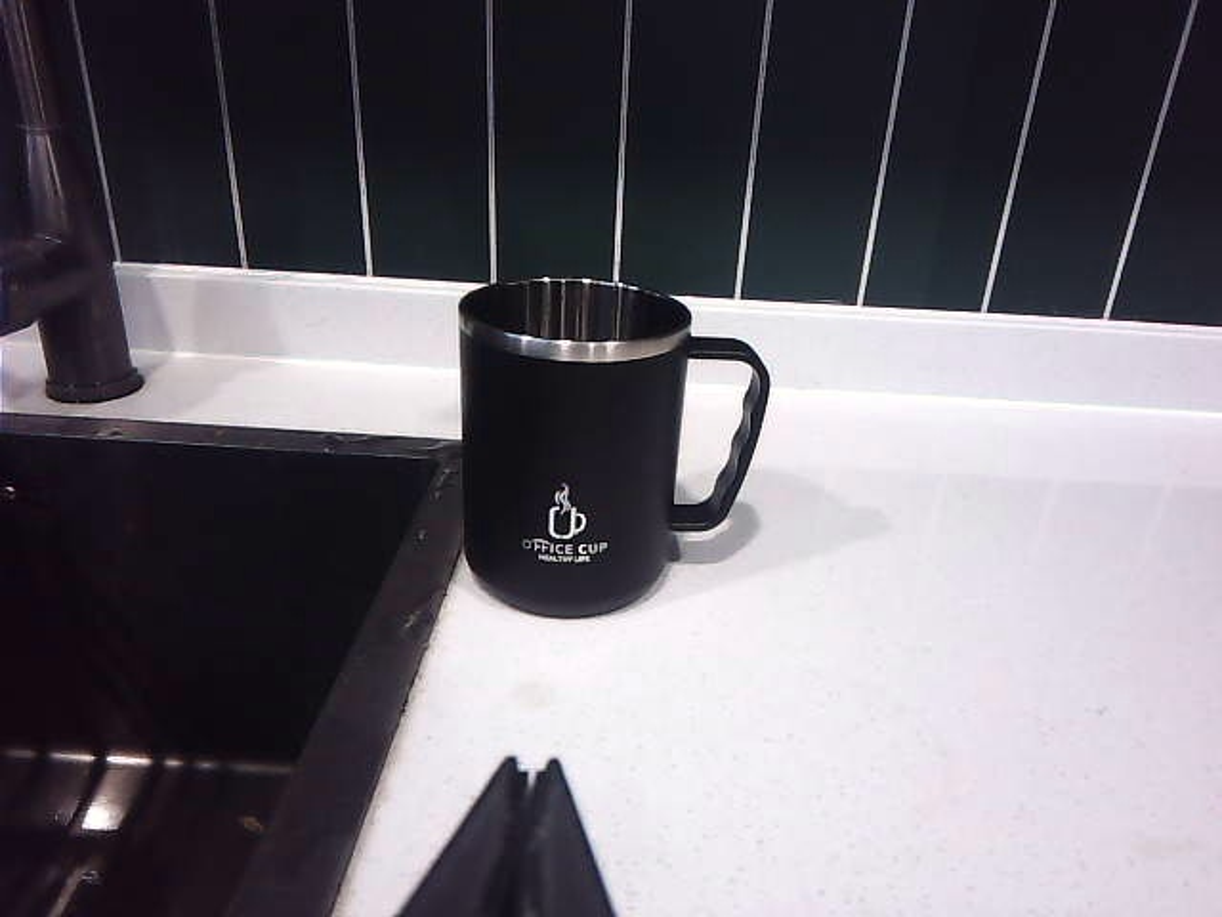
How wide is the mug at pixel (569, 451) from the gripper's point of view in cm?
11.2
Give me the direct distance from the white speckled worktop at pixel (917, 631) to the mug at pixel (569, 451). Answer in cm.
15.3
